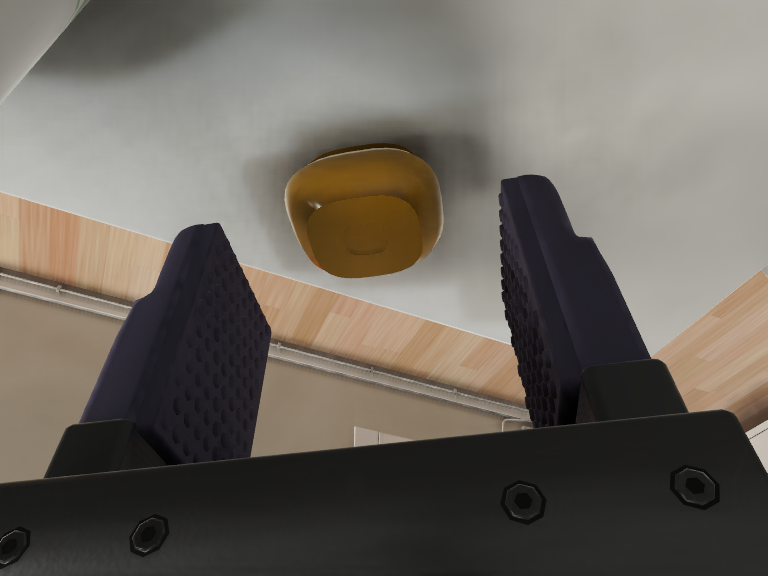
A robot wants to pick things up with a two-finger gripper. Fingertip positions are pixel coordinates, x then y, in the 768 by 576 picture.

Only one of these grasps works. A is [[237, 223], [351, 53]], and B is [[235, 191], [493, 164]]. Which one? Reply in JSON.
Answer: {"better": "B", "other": "slips"}

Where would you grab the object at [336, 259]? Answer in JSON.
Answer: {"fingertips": [[253, 197], [477, 187]]}

